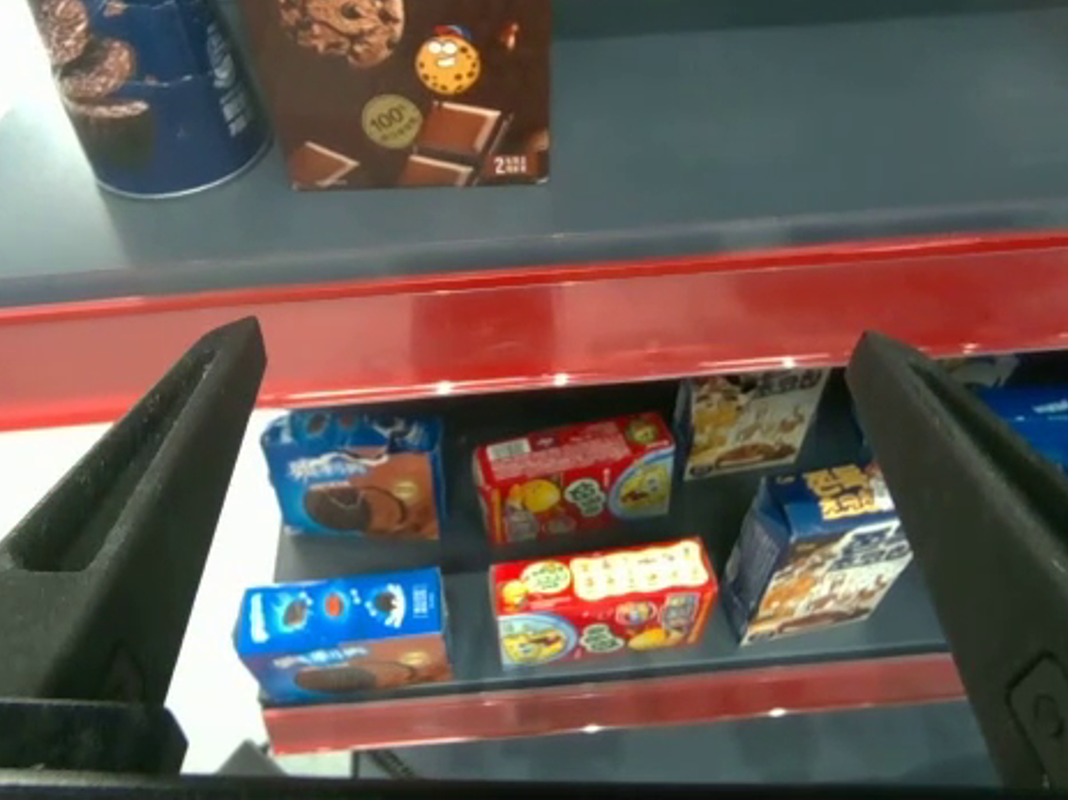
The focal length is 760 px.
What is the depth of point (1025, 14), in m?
0.325
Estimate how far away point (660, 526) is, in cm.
58.7
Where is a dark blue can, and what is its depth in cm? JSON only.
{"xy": [139, 65], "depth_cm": 23.1}
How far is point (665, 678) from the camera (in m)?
0.524
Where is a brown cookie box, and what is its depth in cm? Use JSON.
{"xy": [393, 74], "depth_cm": 22.9}
